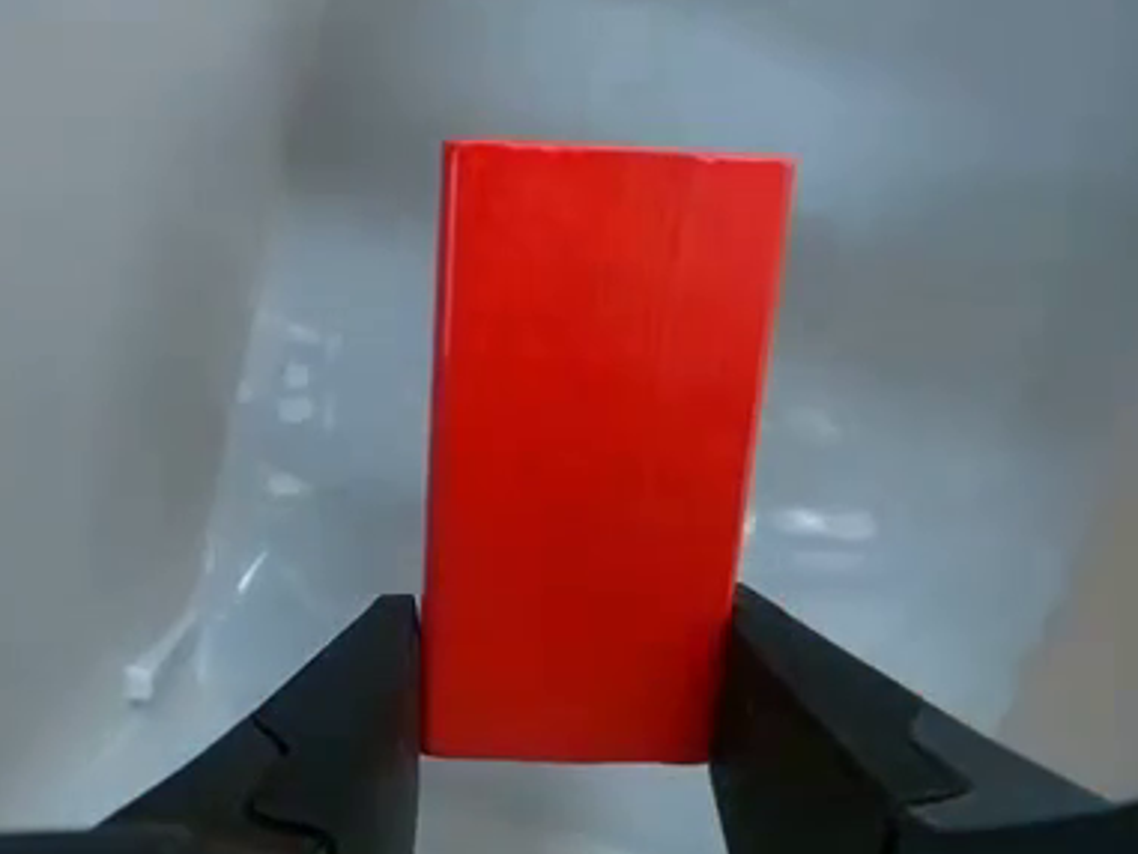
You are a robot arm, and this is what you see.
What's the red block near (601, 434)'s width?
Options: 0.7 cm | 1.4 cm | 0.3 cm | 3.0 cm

3.0 cm

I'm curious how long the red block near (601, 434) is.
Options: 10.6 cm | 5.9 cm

5.9 cm

